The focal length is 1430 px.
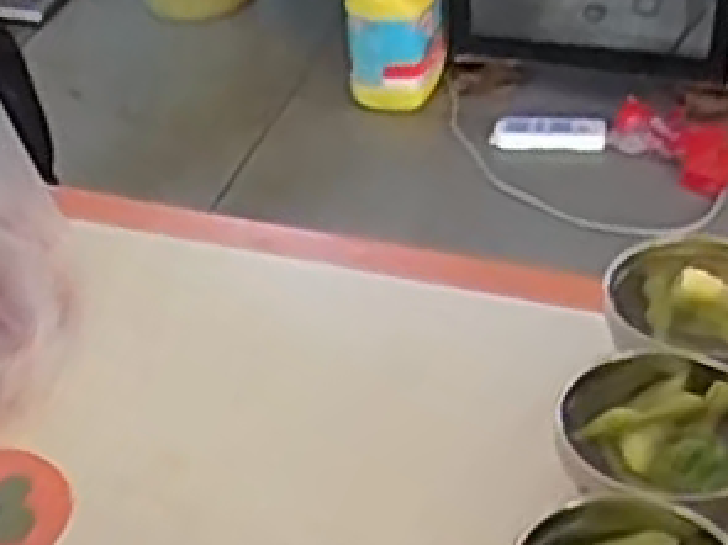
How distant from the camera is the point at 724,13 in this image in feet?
7.224

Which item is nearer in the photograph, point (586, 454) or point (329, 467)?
point (586, 454)

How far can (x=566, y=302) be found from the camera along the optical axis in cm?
90.8

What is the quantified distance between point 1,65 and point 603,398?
1131 millimetres

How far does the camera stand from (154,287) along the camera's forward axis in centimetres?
90.6

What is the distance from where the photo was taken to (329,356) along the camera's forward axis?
88.0 centimetres

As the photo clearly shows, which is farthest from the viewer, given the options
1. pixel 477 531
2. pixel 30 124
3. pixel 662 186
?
pixel 662 186

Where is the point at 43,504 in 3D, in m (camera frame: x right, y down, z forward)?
(-0.174, 0.126, 0.763)

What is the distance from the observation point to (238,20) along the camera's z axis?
2.469 meters

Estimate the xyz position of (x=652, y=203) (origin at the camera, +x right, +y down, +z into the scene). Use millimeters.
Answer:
(406, -97, 2085)

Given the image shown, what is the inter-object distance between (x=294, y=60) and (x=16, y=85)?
867 millimetres

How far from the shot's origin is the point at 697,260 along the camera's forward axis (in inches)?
34.10

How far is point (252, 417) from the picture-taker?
83.7 centimetres

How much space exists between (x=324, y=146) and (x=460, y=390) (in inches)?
65.25

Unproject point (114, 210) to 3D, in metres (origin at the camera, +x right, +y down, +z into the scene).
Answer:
(-0.172, -0.043, 0.979)

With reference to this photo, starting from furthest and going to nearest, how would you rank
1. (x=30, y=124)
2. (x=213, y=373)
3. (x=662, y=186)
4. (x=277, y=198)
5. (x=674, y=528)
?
(x=277, y=198), (x=662, y=186), (x=30, y=124), (x=213, y=373), (x=674, y=528)

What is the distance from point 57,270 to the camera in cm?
87.6

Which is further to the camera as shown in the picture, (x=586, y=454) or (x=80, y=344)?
(x=80, y=344)

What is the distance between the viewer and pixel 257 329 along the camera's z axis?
88.9 centimetres

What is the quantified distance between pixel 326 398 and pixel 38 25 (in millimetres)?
1625

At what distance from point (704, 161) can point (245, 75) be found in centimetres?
79.0

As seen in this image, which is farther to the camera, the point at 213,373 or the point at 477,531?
the point at 213,373

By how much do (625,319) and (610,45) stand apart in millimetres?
1475
